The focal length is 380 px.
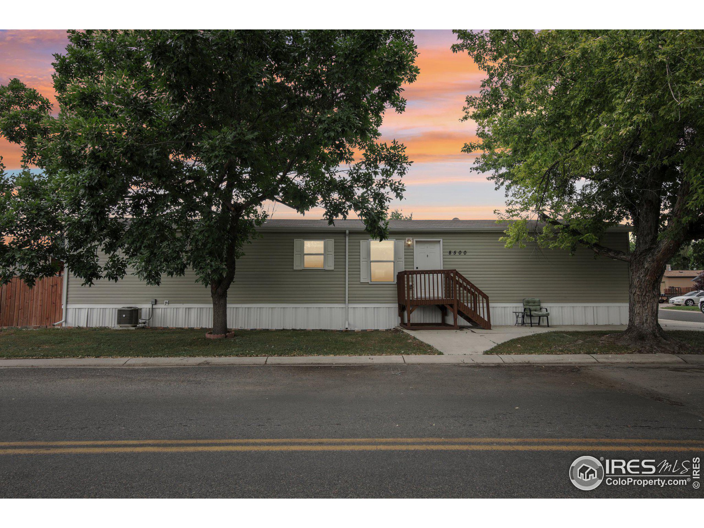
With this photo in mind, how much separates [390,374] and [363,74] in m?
6.96

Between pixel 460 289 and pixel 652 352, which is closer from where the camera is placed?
pixel 652 352

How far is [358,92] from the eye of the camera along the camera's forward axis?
9219 millimetres

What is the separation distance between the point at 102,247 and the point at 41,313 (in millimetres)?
4927

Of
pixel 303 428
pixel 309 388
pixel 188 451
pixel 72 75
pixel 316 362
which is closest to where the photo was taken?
pixel 188 451

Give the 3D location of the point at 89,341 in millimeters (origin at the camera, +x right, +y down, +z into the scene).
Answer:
(-7184, 2126, 10523)

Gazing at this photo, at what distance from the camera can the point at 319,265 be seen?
14250 mm

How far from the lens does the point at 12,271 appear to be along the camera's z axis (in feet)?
32.7

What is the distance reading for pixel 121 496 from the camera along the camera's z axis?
2.87 metres

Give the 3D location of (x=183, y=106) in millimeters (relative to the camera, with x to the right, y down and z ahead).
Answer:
(-3851, -3611, 8805)

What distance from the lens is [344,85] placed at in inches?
359

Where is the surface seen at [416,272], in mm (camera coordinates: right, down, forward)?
(2224, 307, 13203)

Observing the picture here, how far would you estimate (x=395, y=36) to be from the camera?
393 inches

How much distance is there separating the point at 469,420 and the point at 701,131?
7914 millimetres

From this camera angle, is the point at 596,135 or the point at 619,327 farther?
the point at 619,327

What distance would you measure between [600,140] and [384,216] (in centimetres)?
538

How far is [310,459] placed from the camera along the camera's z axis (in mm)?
3498

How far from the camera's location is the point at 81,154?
27.0ft

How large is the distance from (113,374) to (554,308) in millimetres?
14042

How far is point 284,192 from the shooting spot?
427 inches

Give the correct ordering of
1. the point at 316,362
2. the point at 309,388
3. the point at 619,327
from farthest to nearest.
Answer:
the point at 619,327 → the point at 316,362 → the point at 309,388

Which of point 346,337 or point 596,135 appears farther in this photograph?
point 346,337

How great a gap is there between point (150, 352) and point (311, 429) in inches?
257
